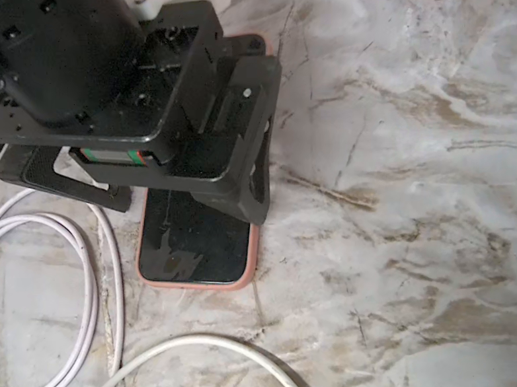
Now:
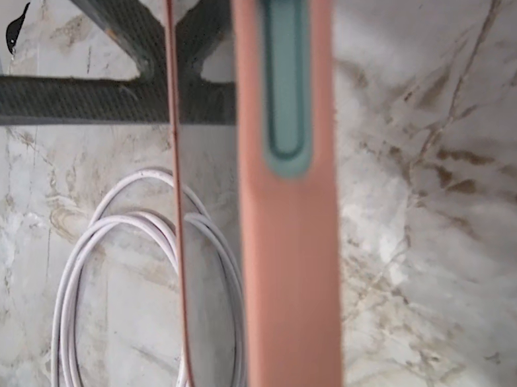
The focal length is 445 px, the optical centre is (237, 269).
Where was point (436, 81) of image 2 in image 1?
hidden
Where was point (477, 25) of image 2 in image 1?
hidden
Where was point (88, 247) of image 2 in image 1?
out of view
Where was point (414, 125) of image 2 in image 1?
hidden
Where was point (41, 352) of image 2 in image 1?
out of view
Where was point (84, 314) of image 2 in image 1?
out of view
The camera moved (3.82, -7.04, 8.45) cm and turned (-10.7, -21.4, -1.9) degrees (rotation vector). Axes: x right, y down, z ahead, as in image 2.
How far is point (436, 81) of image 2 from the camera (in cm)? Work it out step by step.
Same point in image 1: hidden, so can't triangulate
Depth by eye ≈ 14.7 cm
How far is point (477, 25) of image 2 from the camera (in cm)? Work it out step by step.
Same point in image 1: hidden, so can't triangulate
Depth by eye ≈ 14.0 cm
